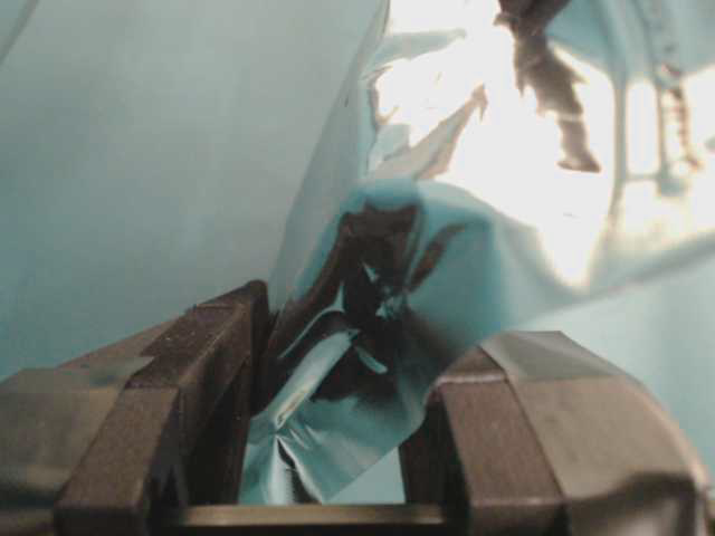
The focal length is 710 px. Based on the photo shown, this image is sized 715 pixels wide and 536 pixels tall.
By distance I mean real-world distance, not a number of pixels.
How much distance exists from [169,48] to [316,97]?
5.0 centimetres

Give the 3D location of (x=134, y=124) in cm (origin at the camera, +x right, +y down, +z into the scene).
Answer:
(-6.1, -4.1, 20.8)

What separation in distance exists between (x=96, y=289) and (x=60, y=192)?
0.03m

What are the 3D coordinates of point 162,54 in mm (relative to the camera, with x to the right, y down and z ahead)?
(-58, -67, 226)

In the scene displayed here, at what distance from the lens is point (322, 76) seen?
0.765ft

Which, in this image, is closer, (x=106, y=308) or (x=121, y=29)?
(x=106, y=308)

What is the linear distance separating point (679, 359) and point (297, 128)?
0.13 metres

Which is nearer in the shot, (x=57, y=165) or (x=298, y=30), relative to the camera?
(x=57, y=165)

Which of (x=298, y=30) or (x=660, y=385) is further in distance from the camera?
(x=298, y=30)

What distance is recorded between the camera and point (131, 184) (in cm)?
19.6

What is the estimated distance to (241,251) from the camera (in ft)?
0.62

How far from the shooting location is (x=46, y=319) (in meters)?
0.17

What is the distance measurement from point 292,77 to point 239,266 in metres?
0.08

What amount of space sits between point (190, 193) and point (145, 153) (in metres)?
0.02

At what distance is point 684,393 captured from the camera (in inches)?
7.57

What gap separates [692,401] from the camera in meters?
0.19

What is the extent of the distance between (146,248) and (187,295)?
0.059 ft

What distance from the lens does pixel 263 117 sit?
8.61 inches

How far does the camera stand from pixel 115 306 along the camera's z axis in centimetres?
17.5

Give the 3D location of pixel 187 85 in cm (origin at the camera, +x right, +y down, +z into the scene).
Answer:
(-4.9, -5.5, 22.1)

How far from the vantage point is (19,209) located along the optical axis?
0.18 meters
